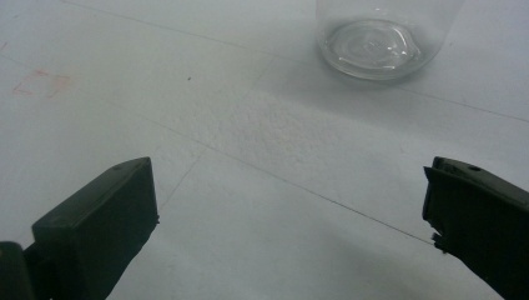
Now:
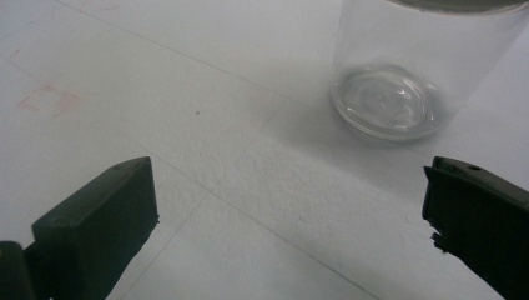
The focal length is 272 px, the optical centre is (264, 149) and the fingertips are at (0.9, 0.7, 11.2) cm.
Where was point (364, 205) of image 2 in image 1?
[359, 142]
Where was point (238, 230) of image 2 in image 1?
[238, 176]
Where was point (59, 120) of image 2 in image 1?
[53, 100]
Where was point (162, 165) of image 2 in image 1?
[159, 128]
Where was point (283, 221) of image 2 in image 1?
[281, 164]
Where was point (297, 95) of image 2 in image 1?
[285, 52]
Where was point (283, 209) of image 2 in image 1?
[280, 153]
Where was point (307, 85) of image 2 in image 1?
[294, 42]
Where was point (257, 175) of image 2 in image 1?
[252, 126]
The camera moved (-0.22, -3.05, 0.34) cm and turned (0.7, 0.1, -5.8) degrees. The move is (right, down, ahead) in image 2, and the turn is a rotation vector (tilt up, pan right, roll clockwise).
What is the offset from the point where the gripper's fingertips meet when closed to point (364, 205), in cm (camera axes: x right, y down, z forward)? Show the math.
Match in image 1: (359, 142)
Lens distortion: small
Without the rotation = (359, 142) rotated by (-0.7, -0.1, 5.8) degrees = (359, 155)
Shift in y = 155 - 205 = -50 px
Pixels from centre = 155 - 149 = 6 px
Depth = (focal length * move down - pixels from centre * move ahead) / shift = (272 * (-3.05) - 6 * 0.34) / (-50) = (-829.6 - 2.04) / (-50) = -831.64 / (-50) = 16.6 cm
Right of the camera = (x - centre x) * depth / focal length = (364 - 264) * 16.6 / 272 = 6.1 cm
Down from the camera = (y - centre y) * depth / focal length = (205 - 149) * 16.6 / 272 = 3.4 cm
From the fingertips = (right, down, depth) - fingertips = (6.1, 3.4, 16.6) - (0.9, 0.7, 11.2) = (5.2, 2.7, 5.4) cm
If I closed now, would that point be between the fingertips? no
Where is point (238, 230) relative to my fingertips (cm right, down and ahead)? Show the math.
Match in image 1: (238, 176)
Lens distortion: small
Without the rotation = (238, 176) rotated by (-0.7, -0.1, 5.8) degrees = (235, 177)
Shift in y = 177 - 230 = -53 px
Pixels from centre = 177 - 149 = 28 px
Depth = (focal length * move down - pixels from centre * move ahead) / shift = (272 * (-3.05) - 28 * 0.34) / (-53) = (-829.6 - 9.52) / (-53) = -839.12 / (-53) = 15.8 cm
Right of the camera = (x - centre x) * depth / focal length = (238 - 264) * 15.8 / 272 = -1.5 cm
Down from the camera = (y - centre y) * depth / focal length = (230 - 149) * 15.8 / 272 = 4.7 cm
From the fingertips = (right, down, depth) - fingertips = (-1.5, 4.7, 15.8) - (0.9, 0.7, 11.2) = (-2.4, 4.0, 4.6) cm
If I closed now, would that point be between the fingertips? no
